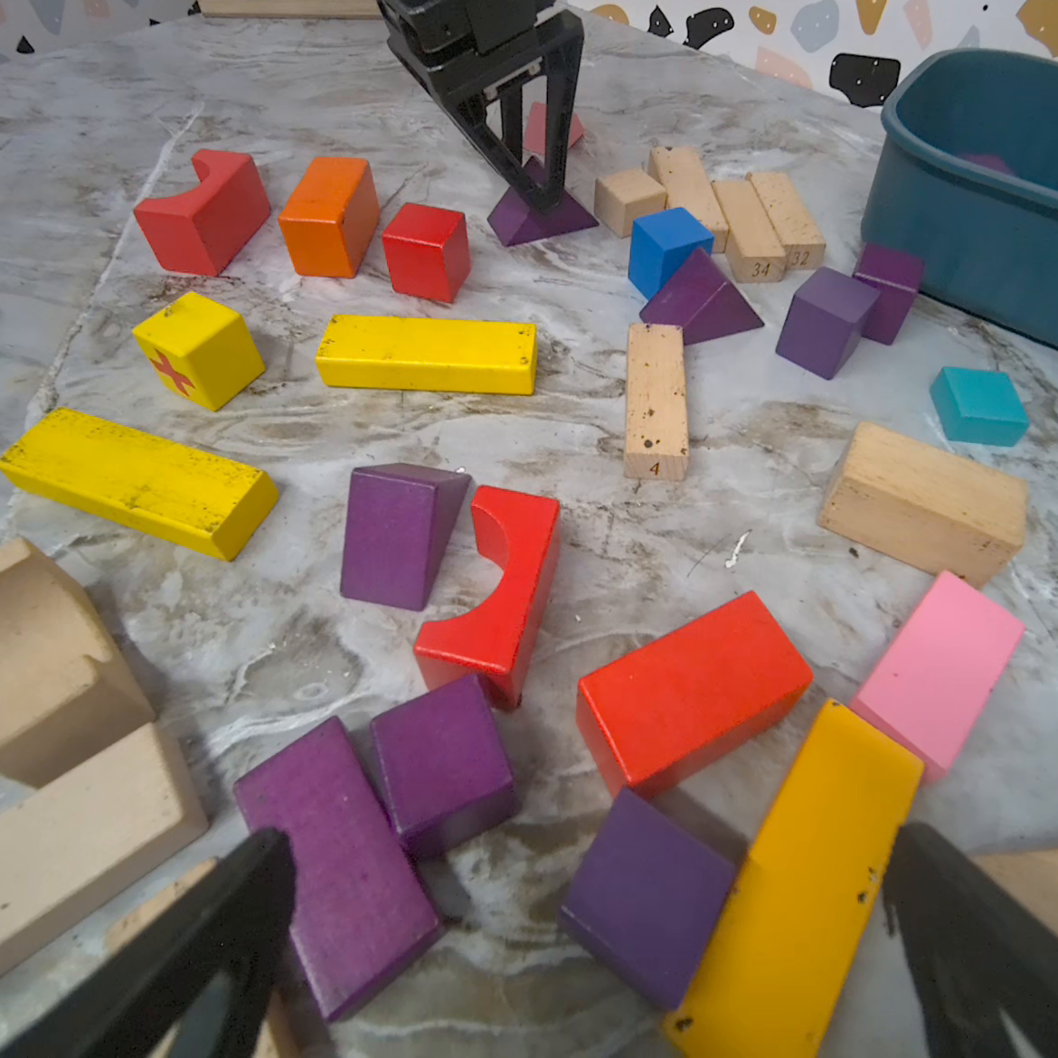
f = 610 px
> Turn the picture a quarter turn counterclockwise: would the purple block at (368, 924) be below or above the purple cube at (651, 883)?
(A) below
(B) above
(A)
> Leaving out the nearer of the plain wooden block at (917, 502) and the purple cube at (651, 883) to the camera, is the plain wooden block at (917, 502) the one left?
(A) no
(B) yes
(B)
> When a scanner sweeps this picture from top to bottom, does it reach the purple cube at (651, 883) later than the plain wooden block at (917, 502)?
(A) no
(B) yes
(B)
> If the purple cube at (651, 883) and the plain wooden block at (917, 502) were lined up directly in front of the lens without changing how far each is from it, which would be at least partly hidden, the plain wooden block at (917, 502) or the purple cube at (651, 883)?
(A) the plain wooden block
(B) the purple cube
(A)
> On a centred gripper, which side is a bumper pad against the purple block at (368, 924) least needed, left or right?
(A) right
(B) left
(A)
> If the robot visits the plain wooden block at (917, 502) first and then the purple cube at (651, 883), which way does it travel between them, left or right?
(A) left
(B) right
(A)
